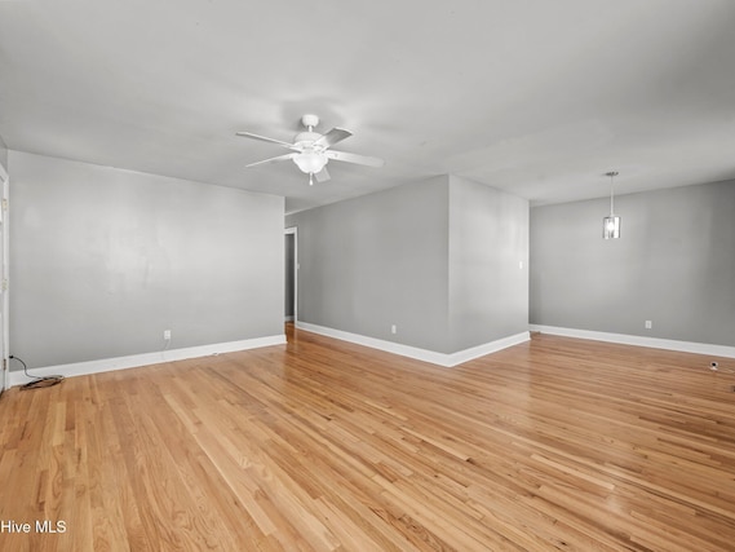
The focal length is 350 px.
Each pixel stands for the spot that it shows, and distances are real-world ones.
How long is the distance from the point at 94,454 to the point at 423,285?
374 centimetres

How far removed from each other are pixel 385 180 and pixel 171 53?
3.11 meters

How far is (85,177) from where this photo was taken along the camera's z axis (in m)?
4.00

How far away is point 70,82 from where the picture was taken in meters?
2.26

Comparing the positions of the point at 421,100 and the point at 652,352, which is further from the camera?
the point at 652,352

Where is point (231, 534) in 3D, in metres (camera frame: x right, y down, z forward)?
(-0.62, 1.19, 1.58)

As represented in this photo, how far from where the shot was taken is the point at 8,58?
2.01m

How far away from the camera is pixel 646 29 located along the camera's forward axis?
1800mm

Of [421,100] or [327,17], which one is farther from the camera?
[421,100]

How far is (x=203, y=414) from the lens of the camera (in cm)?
288

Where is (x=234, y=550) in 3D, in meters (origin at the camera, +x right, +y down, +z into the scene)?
(-0.58, 1.19, 1.50)

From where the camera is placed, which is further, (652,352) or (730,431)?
(652,352)

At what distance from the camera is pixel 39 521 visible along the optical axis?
1642mm

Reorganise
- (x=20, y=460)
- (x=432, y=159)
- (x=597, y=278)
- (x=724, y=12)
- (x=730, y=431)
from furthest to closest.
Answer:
1. (x=597, y=278)
2. (x=432, y=159)
3. (x=730, y=431)
4. (x=20, y=460)
5. (x=724, y=12)

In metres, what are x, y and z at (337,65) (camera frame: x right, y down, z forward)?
(-0.18, -1.27, 2.08)

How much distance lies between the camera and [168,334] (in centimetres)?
458

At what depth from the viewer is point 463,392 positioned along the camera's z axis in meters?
3.50

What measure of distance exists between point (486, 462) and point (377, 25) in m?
2.60

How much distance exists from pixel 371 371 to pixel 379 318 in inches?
51.5

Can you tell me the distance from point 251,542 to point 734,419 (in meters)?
3.80

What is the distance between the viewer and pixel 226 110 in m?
2.63

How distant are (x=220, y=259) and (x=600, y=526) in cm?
492

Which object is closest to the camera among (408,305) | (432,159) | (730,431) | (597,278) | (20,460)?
(20,460)
